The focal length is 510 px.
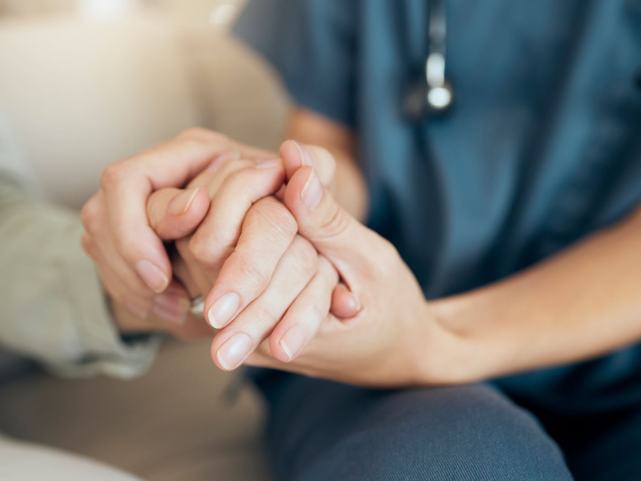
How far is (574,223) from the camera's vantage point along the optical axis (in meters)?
0.45

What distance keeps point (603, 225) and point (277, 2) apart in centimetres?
40

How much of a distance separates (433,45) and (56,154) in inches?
17.5

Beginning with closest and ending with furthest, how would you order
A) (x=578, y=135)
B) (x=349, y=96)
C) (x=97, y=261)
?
1. (x=97, y=261)
2. (x=578, y=135)
3. (x=349, y=96)

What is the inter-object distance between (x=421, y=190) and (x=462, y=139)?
0.20 feet

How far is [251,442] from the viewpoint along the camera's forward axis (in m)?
0.51

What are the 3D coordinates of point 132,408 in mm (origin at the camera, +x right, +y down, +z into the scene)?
(-200, 178, 543)

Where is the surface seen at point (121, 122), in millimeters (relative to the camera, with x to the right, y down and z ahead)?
(-249, -147, 640)

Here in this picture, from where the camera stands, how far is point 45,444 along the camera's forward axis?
1.68ft

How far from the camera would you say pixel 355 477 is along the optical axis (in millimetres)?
292

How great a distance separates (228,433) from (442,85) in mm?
399

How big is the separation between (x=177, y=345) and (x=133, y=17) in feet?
1.48

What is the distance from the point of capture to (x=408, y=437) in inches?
12.1

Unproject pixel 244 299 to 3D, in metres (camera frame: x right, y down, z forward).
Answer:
(-0.04, 0.03, 0.25)

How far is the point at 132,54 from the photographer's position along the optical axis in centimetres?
66

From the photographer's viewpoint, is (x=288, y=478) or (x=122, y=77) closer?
(x=288, y=478)

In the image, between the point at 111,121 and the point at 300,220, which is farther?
the point at 111,121

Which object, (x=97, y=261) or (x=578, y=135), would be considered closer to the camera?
(x=97, y=261)

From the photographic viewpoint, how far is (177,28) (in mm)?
760

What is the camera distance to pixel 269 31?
58 cm

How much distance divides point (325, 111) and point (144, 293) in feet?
1.00

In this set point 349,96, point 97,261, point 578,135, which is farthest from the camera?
point 349,96

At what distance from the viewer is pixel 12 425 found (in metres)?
0.53
